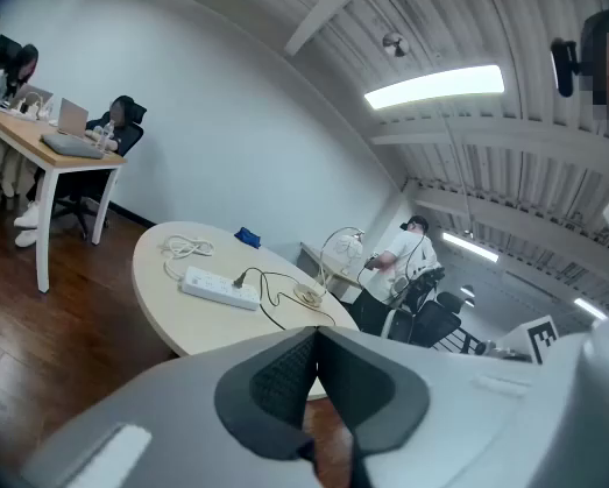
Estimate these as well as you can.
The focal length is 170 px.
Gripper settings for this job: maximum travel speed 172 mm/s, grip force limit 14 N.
For this image, determine the depth of the strip @ (220, 288). Give it in m. Digits only.
0.43
What's the as-the-crow-flies distance from the spot at (358, 146) to the strip @ (220, 288) (m)? Digits only.
2.72
please estimate depth for the spot at (358, 146)
Give it in m. Digits only.
2.38
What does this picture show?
A wide-angle view from a gripper shows an office-like room with a rounded table holding a white power strip and cables, people seated at a desk with laptops on the left, and a person in a white shirt and dark cap in the background.
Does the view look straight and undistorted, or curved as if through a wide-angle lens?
Curved, wide-angle distortion
The spot at (335, 199) or the spot at (170, 188): which one is nearer the camera?
spot at (170, 188)
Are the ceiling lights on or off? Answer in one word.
On
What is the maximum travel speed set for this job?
The maximum travel speed is 172 mm/s.
